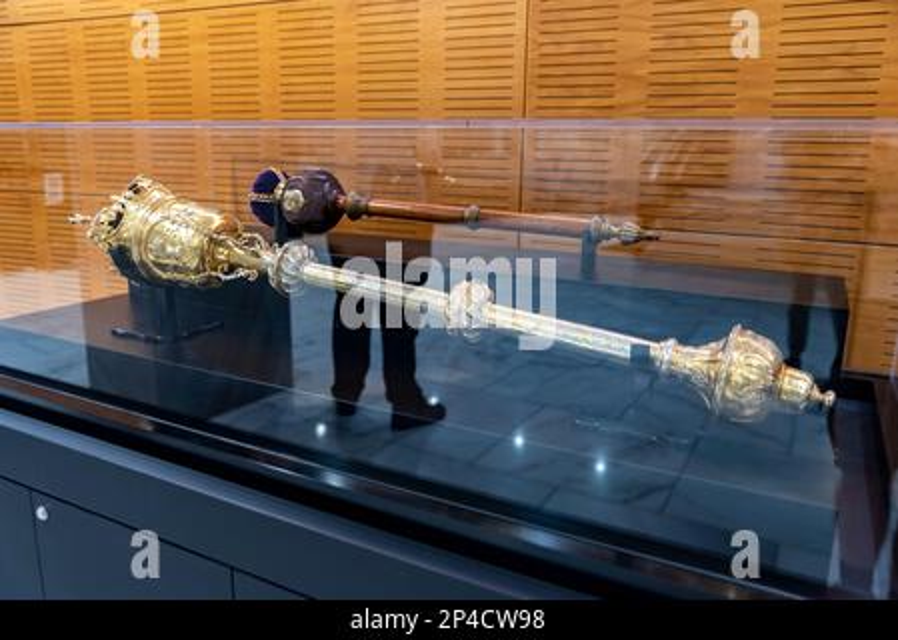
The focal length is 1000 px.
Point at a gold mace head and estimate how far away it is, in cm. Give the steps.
Location: (175, 239)
Endpoints: (73, 217), (269, 263)
Apparent size = sqrt((269 - 73)**2 + (263 - 217)**2) = 201 px
Actual size ~ 34.6 cm
Distance from the camera = focal length * actual size / apparent size = 1000 * 34.6 / 201 = 172.1 cm
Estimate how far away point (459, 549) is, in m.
1.301
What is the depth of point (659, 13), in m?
1.871
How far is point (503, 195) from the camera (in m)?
1.939
